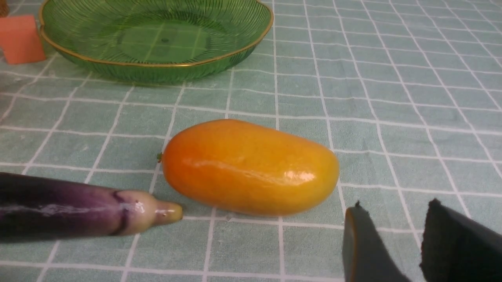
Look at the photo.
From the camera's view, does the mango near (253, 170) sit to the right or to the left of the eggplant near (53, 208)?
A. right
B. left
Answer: A
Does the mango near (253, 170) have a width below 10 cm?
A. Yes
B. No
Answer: A
